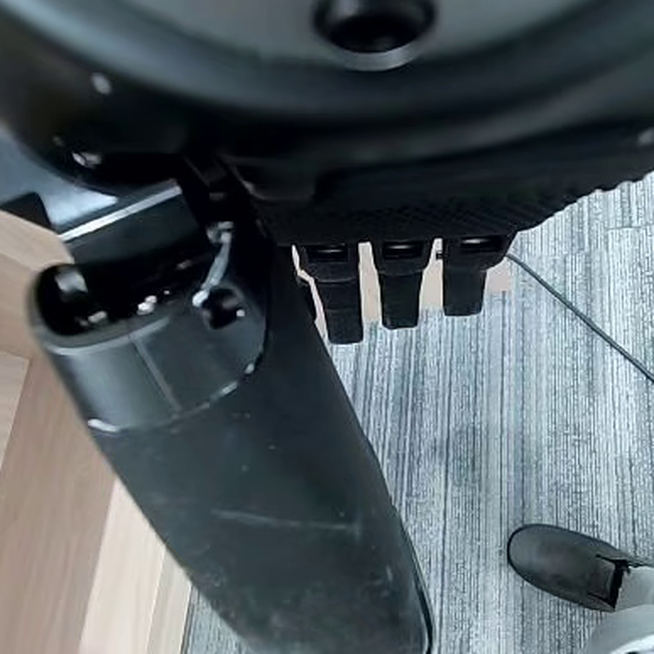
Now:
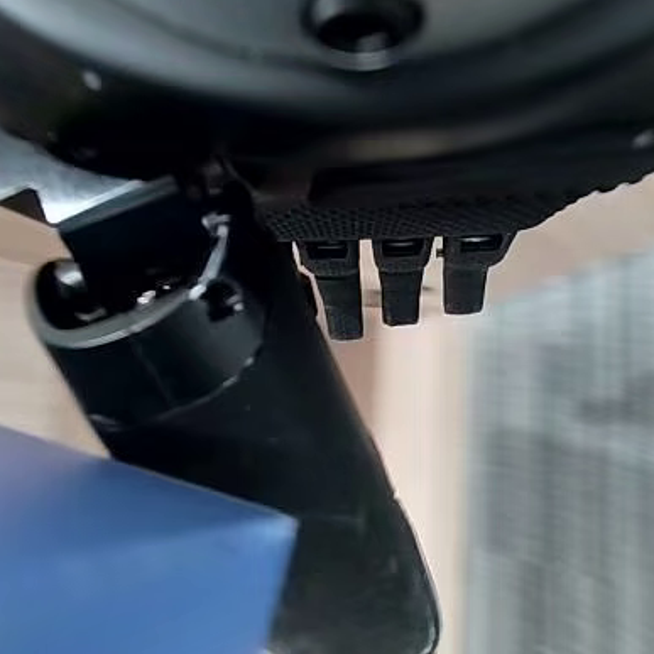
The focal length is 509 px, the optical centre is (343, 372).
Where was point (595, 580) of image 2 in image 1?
hidden
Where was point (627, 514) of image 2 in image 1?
hidden
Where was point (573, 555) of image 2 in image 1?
hidden
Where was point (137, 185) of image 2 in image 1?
moved
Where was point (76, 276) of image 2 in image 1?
on the gripper
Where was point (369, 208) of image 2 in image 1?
on the gripper
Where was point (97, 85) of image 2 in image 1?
on the gripper
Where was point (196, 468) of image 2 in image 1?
on the gripper
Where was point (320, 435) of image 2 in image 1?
on the gripper
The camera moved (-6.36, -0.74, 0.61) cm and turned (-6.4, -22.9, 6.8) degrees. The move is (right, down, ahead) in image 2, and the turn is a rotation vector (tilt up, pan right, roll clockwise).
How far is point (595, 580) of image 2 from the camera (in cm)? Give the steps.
Same point in image 1: hidden, so can't triangulate
Depth by eye ≈ 59.2 cm
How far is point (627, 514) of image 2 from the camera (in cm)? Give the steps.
Same point in image 1: hidden, so can't triangulate
Depth by eye ≈ 57.8 cm
